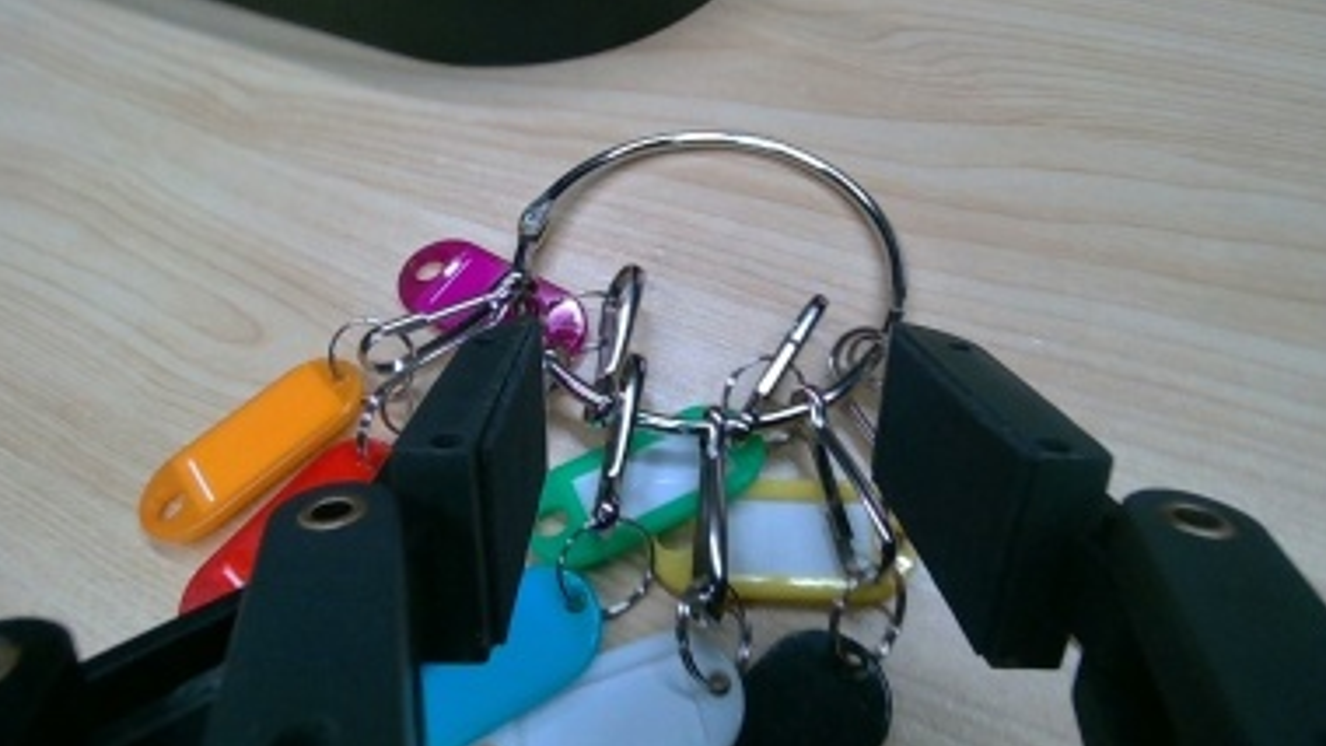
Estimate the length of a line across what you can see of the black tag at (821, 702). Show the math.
True size ≈ 2.3 cm
Edges: (746, 702), (890, 702)
Size in pixels = 890 - 746 = 144 px
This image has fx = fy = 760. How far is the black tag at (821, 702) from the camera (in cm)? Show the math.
Distance from the camera = focal length × true size / size in pixels = 760 × 2.3 / 144 = 12.1 cm
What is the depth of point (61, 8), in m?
0.241
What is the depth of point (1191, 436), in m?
0.146
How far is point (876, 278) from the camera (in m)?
0.169
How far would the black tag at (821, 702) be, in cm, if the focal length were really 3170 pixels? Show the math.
Distance from the camera = focal length × true size / size in pixels = 3170 × 2.3 / 144 = 50.6 cm
